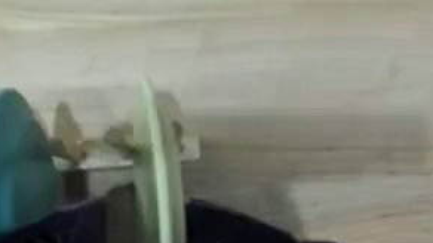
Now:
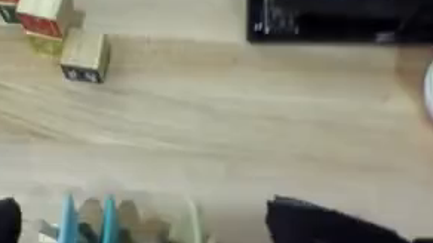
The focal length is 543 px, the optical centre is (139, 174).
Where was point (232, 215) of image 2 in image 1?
[218, 101]
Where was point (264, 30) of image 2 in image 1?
out of view
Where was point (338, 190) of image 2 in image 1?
[360, 43]
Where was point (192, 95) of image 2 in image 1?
out of view
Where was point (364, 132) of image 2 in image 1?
out of view
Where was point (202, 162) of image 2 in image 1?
[167, 34]
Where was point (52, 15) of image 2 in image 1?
out of view
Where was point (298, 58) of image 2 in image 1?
out of view
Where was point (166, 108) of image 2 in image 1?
out of view
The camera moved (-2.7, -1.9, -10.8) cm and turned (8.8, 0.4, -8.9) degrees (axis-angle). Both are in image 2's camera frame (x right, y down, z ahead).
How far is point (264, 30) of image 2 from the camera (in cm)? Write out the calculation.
In image 1: out of view, so can't triangulate
Depth by eye: about 42.3 cm
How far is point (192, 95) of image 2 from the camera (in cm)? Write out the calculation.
In image 1: out of view, so can't triangulate
Depth by eye: about 42.7 cm
